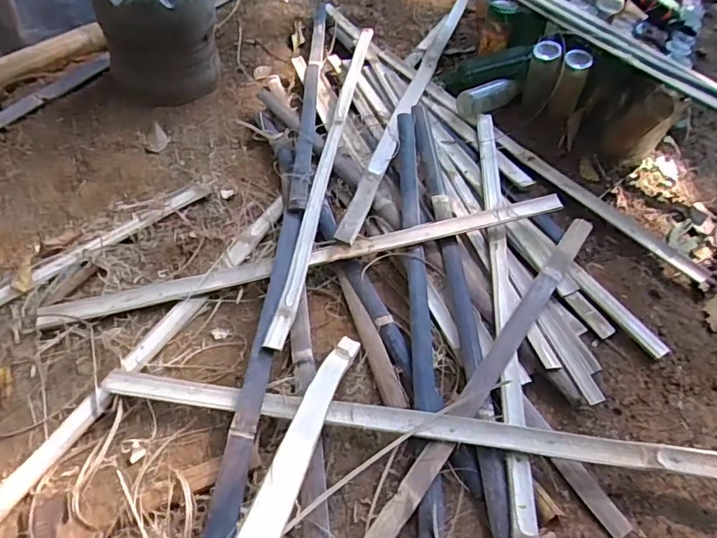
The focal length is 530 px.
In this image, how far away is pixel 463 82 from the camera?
126.9cm

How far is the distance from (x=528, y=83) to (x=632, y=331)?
609 mm

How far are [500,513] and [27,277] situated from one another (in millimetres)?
805

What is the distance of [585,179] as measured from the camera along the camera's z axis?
1.14 meters

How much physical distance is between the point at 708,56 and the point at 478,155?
1065mm

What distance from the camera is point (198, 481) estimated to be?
0.65 m

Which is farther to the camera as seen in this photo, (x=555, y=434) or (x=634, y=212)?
(x=634, y=212)

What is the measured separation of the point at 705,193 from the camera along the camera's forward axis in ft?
3.88

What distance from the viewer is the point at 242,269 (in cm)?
88.8

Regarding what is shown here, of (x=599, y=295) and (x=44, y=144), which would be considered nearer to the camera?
(x=599, y=295)

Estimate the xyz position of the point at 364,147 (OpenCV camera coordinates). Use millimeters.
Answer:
(13, -261, 1137)

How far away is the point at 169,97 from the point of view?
1.17 m

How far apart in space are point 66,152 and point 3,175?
122mm

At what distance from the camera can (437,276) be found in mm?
907

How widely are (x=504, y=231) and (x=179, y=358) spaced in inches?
23.76

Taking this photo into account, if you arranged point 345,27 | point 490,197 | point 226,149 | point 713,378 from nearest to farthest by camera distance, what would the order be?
point 713,378 → point 490,197 → point 226,149 → point 345,27

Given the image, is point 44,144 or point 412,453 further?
point 44,144

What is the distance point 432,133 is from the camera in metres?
1.14

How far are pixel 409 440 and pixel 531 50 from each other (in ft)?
2.89

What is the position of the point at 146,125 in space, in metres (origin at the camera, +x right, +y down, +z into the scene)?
(-0.456, -0.309, 1.139)

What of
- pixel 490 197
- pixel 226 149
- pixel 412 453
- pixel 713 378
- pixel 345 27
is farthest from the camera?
pixel 345 27

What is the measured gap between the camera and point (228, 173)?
1.07 meters

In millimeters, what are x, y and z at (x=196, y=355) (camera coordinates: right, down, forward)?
(-243, 129, 791)
